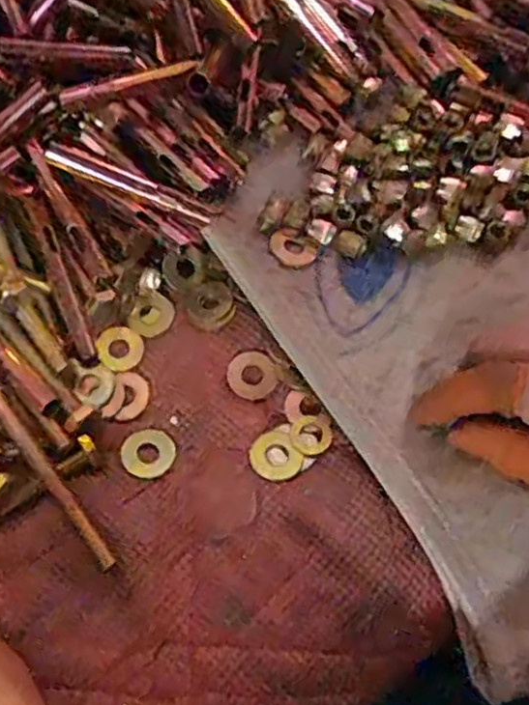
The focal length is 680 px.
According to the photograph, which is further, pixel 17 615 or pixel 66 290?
pixel 66 290

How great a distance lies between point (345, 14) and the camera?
39.7 centimetres

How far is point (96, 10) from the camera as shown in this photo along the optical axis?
1.151 ft

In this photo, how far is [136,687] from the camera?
0.875ft

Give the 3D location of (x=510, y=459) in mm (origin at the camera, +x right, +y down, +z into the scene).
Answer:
(104, 46, 297)

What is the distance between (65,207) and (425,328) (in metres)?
0.185

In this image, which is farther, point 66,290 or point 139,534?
point 66,290

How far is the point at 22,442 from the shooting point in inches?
11.91

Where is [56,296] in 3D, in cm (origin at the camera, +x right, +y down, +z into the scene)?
(-10.4, -2.8, 33.2)

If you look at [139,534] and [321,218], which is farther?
[321,218]

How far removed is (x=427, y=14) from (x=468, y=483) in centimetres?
27.6

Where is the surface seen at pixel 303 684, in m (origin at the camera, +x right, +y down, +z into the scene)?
(0.016, 0.137, 0.278)

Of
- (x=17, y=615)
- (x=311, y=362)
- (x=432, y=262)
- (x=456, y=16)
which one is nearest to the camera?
(x=17, y=615)

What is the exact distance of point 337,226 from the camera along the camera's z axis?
0.352 metres

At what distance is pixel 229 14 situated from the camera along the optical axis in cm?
36.2

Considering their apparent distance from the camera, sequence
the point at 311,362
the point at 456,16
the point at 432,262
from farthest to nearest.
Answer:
the point at 456,16
the point at 432,262
the point at 311,362

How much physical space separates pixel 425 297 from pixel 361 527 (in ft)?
0.389

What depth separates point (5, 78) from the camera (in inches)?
12.94

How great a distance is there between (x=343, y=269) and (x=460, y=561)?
149 millimetres

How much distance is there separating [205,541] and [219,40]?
10.14 inches

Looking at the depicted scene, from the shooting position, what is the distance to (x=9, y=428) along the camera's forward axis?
307 millimetres

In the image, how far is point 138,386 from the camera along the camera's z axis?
33.1 centimetres

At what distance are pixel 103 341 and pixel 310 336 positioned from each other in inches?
4.07
